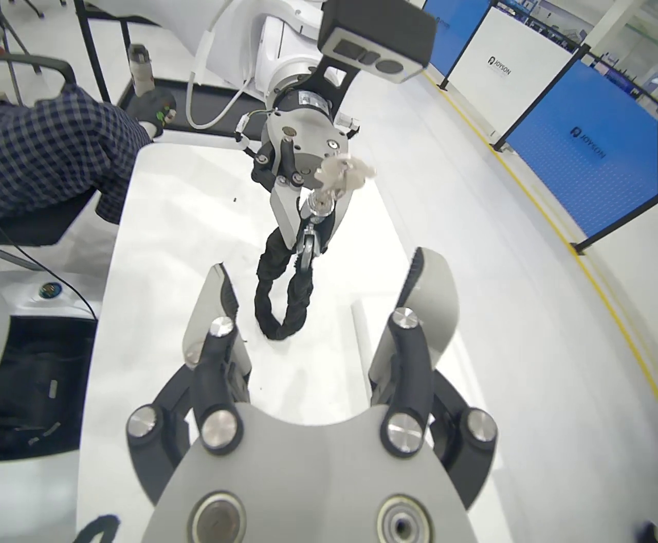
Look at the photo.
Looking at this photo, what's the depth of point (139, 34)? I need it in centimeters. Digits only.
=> 197.9
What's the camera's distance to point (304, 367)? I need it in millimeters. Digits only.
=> 406
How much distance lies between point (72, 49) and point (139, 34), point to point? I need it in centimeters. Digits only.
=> 60.1
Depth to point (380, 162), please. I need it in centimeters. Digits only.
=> 195.2
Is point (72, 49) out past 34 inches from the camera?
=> Yes.
